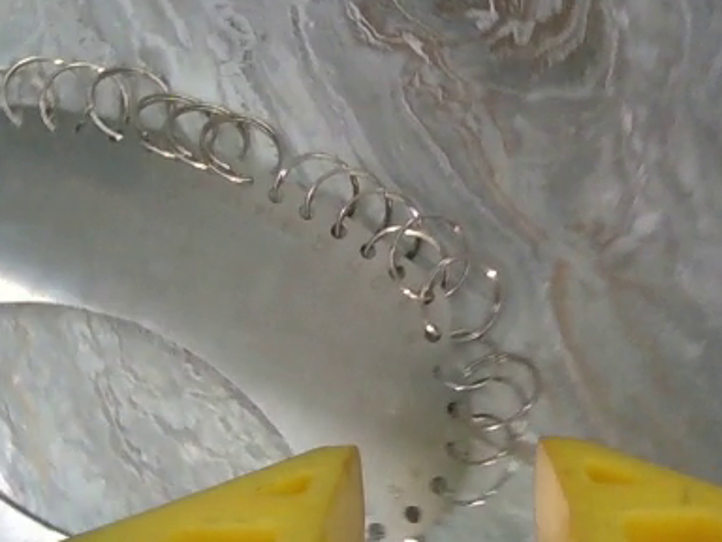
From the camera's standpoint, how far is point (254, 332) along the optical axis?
7.88 inches

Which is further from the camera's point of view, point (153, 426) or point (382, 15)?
point (382, 15)

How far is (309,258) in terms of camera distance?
0.203 m

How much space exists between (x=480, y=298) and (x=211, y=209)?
3.07 inches

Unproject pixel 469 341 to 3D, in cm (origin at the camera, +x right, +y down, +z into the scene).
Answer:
(2.9, 1.8, 19.5)

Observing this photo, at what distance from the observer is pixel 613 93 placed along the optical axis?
206 millimetres

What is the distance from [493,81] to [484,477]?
4.32 inches

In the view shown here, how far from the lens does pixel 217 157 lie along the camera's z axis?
0.212m

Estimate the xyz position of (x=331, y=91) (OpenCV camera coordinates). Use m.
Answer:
(-0.008, -0.053, 0.213)

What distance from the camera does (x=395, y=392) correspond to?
7.62 inches

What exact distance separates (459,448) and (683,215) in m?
0.089

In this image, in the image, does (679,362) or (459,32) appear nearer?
(679,362)

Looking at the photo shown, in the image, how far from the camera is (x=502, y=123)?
0.207 m

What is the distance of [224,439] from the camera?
195 mm

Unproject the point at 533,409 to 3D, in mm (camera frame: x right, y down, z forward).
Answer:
(45, 36, 190)

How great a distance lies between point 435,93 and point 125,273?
100 mm

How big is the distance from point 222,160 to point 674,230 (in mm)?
128

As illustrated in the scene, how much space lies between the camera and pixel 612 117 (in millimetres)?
205

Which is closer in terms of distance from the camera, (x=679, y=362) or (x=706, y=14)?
(x=679, y=362)

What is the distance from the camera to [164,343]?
0.661 ft
